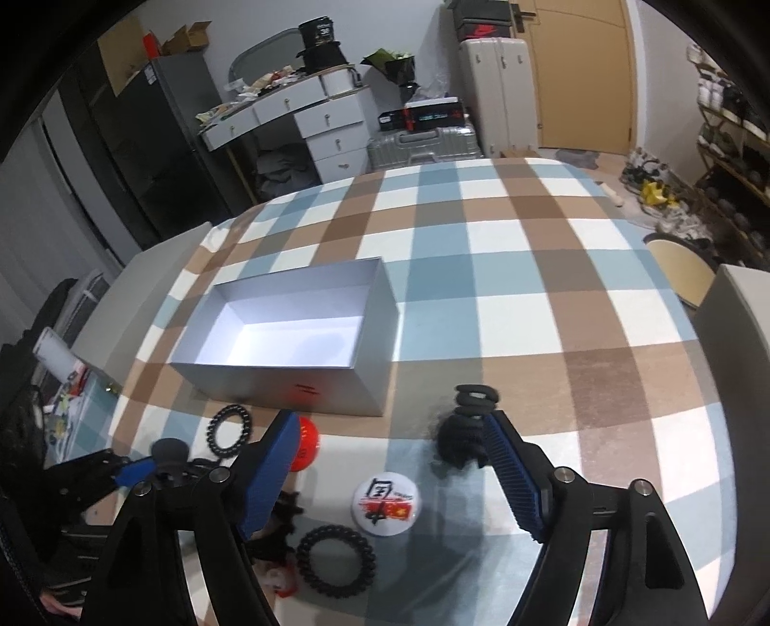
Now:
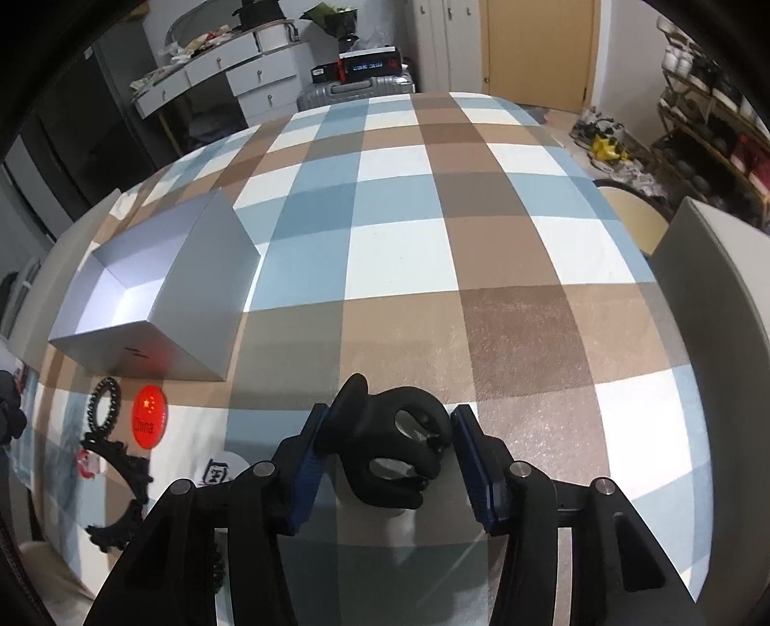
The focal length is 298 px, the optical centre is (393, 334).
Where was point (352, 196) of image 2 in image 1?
[471, 268]
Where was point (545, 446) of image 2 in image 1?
[619, 461]
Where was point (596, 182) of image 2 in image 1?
[649, 238]
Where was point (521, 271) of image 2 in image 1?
[603, 337]
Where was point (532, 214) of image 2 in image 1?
[608, 289]
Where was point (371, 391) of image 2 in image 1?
hidden
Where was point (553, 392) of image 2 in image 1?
[625, 424]
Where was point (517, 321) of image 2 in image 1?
[602, 375]
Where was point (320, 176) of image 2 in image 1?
[436, 244]
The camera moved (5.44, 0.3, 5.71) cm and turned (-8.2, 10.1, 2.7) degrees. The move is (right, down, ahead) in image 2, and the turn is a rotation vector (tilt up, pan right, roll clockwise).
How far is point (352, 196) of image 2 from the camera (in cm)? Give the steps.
Match in image 1: (471, 268)
Lens distortion: too large to triangulate
Depth by eye: about 21.6 cm
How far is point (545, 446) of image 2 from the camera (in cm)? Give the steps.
Match in image 1: (619, 461)
Lens distortion: too large to triangulate
Depth by eye: about 11.4 cm
